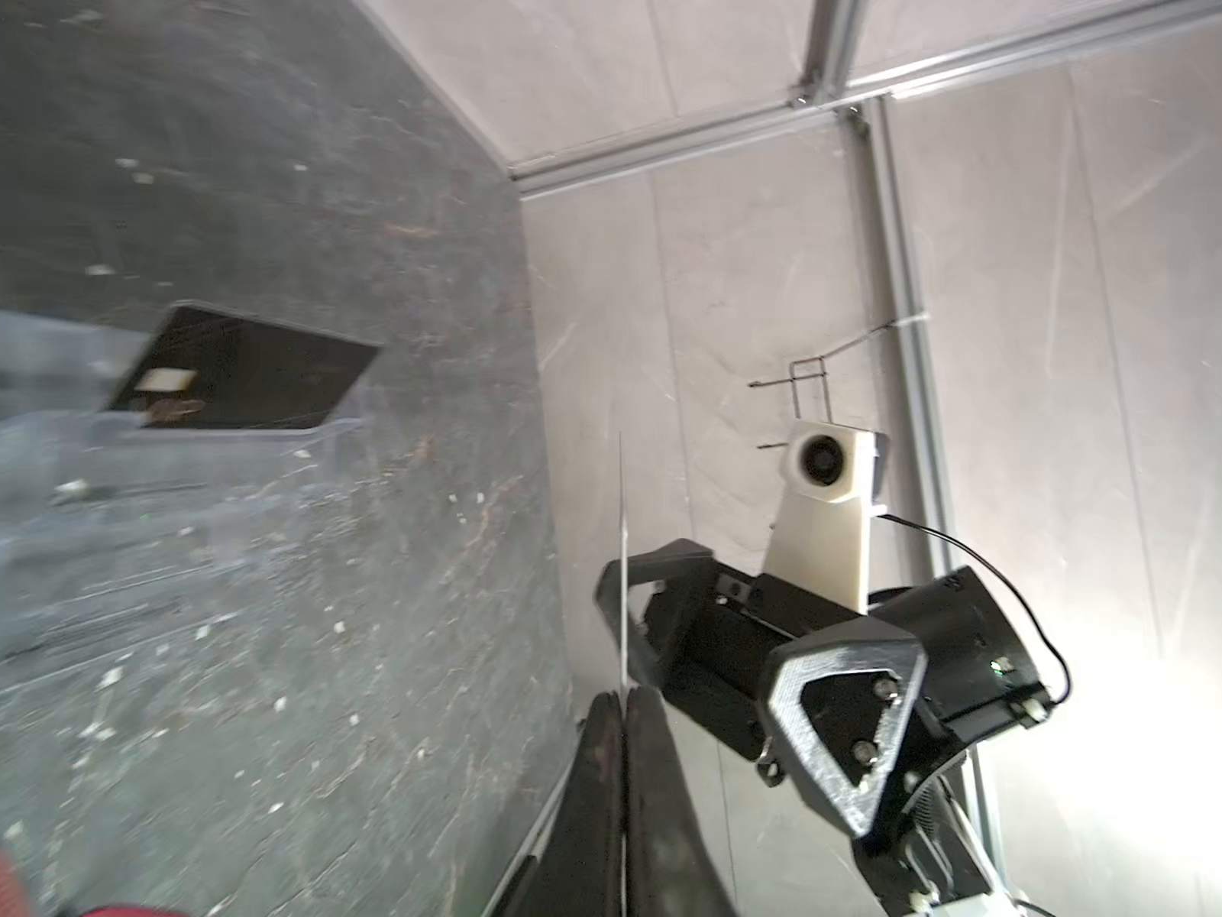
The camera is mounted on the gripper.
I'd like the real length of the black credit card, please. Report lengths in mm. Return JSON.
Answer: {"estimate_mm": 74}
